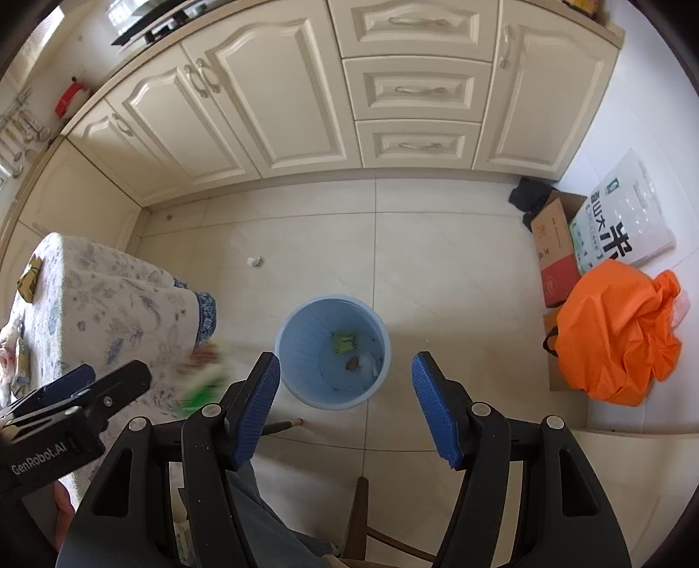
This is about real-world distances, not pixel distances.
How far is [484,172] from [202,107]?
100.4 cm

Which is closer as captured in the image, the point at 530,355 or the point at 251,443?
the point at 251,443

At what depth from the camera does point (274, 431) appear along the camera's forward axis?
62.7 cm

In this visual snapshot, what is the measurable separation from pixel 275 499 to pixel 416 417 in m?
0.525

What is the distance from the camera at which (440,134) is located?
71.1 cm

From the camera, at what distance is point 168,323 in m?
0.289

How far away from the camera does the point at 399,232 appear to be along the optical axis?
0.882 m

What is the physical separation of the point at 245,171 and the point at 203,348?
2.608 feet

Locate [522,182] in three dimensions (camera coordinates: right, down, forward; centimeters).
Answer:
(69.2, -40.6, 82.2)

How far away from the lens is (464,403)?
78mm

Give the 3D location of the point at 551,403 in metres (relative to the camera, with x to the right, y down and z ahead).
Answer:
(0.656, 0.367, 0.604)

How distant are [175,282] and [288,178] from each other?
688 mm

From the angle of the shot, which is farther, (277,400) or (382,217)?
(382,217)

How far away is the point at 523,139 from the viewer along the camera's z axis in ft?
2.095

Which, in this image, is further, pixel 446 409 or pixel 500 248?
pixel 500 248

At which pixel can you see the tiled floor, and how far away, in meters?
(437, 262), 0.825 meters

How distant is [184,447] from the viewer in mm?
54

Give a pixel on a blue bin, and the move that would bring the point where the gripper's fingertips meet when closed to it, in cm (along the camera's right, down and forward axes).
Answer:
(333,354), offset (-2.9, 15.4, 62.0)

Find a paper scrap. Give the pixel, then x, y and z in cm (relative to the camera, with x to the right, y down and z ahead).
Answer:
(254, 261), at (-31.6, -9.2, 92.6)

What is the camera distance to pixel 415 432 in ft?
2.179
